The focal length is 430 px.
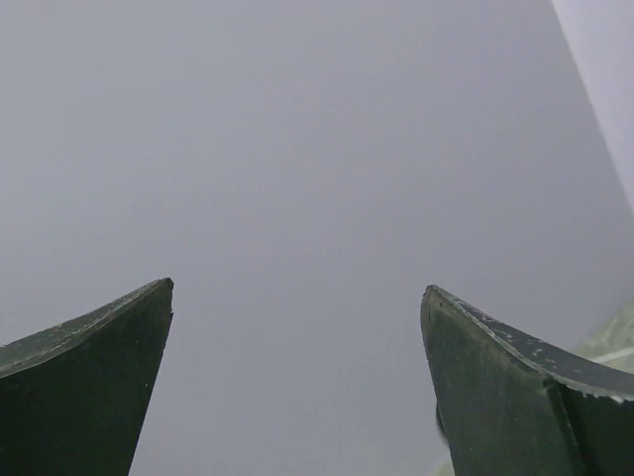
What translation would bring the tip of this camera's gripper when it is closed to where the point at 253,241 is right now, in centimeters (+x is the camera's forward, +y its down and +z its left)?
(43.2, -1.4, 7.9)

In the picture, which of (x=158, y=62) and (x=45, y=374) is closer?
(x=45, y=374)

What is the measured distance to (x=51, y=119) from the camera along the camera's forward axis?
19.83 inches

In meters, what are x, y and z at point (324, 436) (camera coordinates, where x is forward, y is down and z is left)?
(0.629, 0.294, -0.011)

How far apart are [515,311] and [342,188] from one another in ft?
1.21

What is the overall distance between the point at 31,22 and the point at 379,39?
1.457ft

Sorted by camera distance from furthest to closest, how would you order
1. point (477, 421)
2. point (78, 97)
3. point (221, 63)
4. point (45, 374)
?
point (221, 63) > point (78, 97) > point (477, 421) > point (45, 374)

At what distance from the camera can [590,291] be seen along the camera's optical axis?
0.76 metres

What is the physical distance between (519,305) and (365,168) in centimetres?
35.8

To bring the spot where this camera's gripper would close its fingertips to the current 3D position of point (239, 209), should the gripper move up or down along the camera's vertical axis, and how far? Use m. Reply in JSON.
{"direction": "up", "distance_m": 0.056}

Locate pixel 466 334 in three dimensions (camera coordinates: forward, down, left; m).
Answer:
(0.106, 0.024, -0.037)

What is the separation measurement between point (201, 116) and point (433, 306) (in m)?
0.49

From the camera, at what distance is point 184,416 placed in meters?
0.57

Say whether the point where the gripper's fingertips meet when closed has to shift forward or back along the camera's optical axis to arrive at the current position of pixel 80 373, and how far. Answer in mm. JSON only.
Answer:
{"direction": "back", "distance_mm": 59}

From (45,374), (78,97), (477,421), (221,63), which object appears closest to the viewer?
(45,374)

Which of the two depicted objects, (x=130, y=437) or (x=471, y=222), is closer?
(x=130, y=437)

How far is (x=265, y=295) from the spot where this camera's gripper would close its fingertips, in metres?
0.45

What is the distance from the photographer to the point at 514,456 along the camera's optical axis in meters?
0.08

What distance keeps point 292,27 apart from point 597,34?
0.48m

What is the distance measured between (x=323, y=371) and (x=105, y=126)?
0.44 metres

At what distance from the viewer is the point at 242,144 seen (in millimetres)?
570

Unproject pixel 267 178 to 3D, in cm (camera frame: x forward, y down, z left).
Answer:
(58.2, -8.1, 6.7)

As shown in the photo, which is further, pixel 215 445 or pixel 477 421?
pixel 215 445

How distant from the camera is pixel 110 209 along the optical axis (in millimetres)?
528

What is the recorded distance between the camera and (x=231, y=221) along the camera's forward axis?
22.51 inches

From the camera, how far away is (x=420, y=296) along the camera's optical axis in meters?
0.66

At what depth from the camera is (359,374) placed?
0.64 metres
